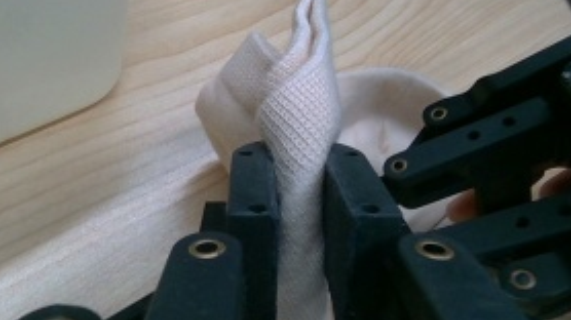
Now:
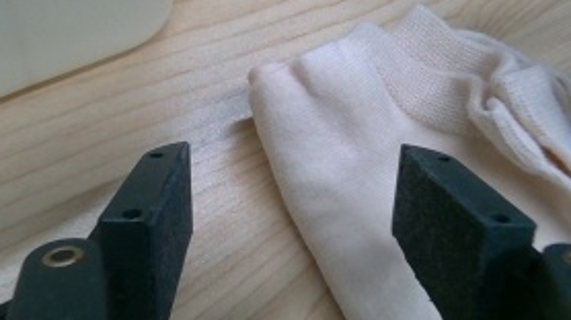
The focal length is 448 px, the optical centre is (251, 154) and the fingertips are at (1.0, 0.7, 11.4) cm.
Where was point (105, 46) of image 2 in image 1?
[66, 105]
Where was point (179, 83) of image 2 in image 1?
[129, 131]
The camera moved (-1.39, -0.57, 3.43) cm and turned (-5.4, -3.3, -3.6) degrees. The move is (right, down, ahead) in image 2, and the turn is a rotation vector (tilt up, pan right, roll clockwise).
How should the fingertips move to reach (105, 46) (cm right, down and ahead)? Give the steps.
In image 1: (66, 105)
Lens distortion: small
Corrected for the turn = (66, 105) rotated by (5.4, 3.3, 3.6) degrees = (98, 53)
Shift in x = 98 − 105 = -7 px, too small to triangulate
Depth by eye ≈ 13.0 cm
Right of the camera = (x − centre x) × depth ÷ focal length = (105 − 251) × 13.0 ÷ 448 = -4.2 cm
Down from the camera = (y − centre y) × depth ÷ focal length = (46 − 154) × 13.0 ÷ 448 = -3.1 cm
From the fingertips = (right, down, depth) − fingertips = (-4.2, -3.1, 13.0) − (1.0, 0.7, 11.4) = (-5.2, -3.8, 1.6) cm
If I closed now, would that point be between the fingertips? no
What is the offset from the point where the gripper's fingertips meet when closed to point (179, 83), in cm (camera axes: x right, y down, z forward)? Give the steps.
In image 1: (129, 131)
Lens distortion: small
Corrected for the turn = (129, 131) rotated by (5.4, 3.3, 3.6) degrees = (158, 82)
Shift in x = 158 − 179 = -21 px
Pixels from centre = 158 − 251 = -93 px
Depth = (focal length × move right − pixels from centre × move ahead) ÷ shift = (448 × (-1.39) − (-93) × 3.43) ÷ (-21) = (-622.72 − (-318.99)) ÷ (-21) = -303.73 ÷ (-21) = 14.5 cm
Right of the camera = (x − centre x) × depth ÷ focal length = (179 − 251) × 14.5 ÷ 448 = -2.3 cm
Down from the camera = (y − centre y) × depth ÷ focal length = (83 − 154) × 14.5 ÷ 448 = -2.3 cm
From the fingertips = (right, down, depth) − fingertips = (-2.3, -2.3, 14.5) − (1.0, 0.7, 11.4) = (-3.3, -3.0, 3.1) cm
If I closed now, would that point be between the fingertips? no
